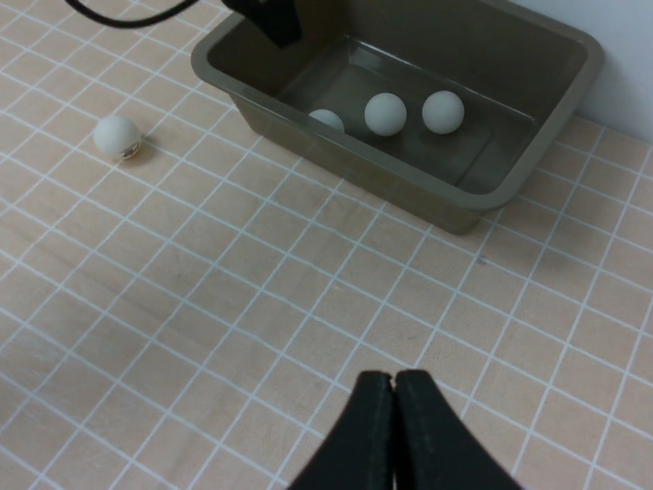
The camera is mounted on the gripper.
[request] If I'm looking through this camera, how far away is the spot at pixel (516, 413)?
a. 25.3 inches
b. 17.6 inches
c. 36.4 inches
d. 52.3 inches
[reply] b
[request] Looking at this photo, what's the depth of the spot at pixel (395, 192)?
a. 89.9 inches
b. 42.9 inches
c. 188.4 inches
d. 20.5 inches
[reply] d
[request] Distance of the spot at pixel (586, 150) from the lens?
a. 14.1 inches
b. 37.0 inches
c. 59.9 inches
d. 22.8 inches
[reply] d
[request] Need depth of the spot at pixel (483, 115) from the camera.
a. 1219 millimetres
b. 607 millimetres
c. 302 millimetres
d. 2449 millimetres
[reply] b
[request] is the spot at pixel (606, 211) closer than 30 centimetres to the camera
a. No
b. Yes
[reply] a
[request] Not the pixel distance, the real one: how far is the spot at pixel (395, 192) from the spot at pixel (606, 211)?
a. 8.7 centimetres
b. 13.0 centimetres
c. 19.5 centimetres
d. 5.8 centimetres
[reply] c
